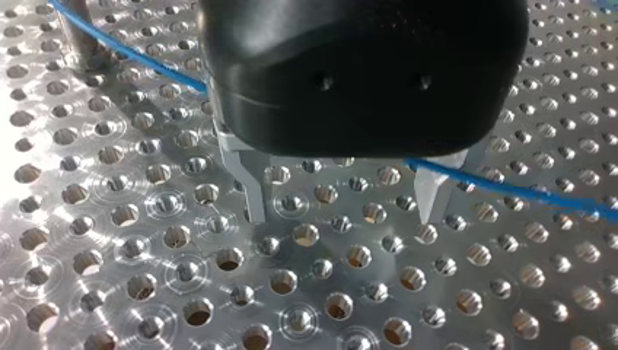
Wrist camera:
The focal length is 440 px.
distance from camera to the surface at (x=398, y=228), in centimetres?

I'd say 16.6cm.

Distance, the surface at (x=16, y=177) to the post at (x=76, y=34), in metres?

About 0.062m.

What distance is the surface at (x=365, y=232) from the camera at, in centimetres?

Its depth is about 16.3cm.

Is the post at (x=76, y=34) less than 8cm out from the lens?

No

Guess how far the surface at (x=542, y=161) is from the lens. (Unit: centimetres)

Roughly 19.7cm.

